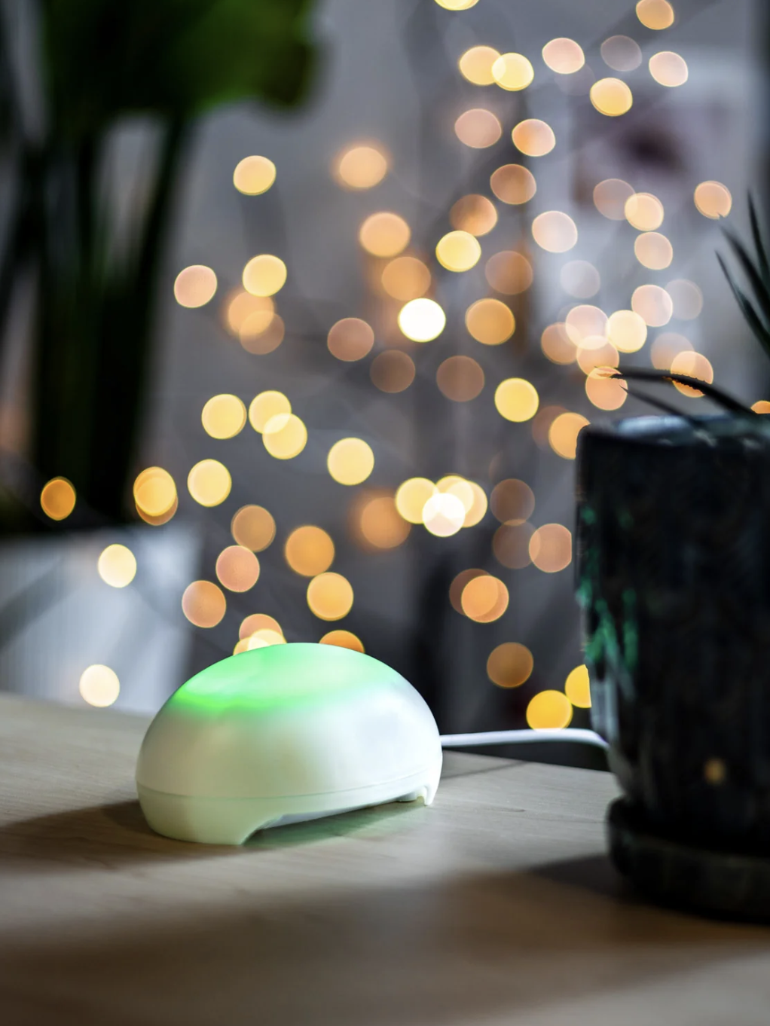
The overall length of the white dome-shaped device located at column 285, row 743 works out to 11cm.
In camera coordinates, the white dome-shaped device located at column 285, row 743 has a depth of 64cm.
